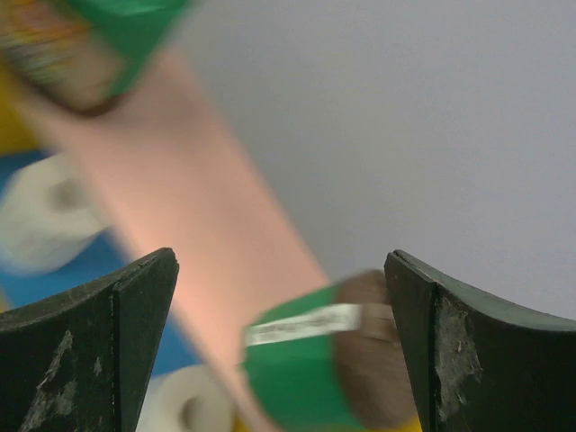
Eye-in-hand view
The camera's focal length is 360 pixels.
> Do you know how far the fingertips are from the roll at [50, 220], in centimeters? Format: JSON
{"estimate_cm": 35.2}
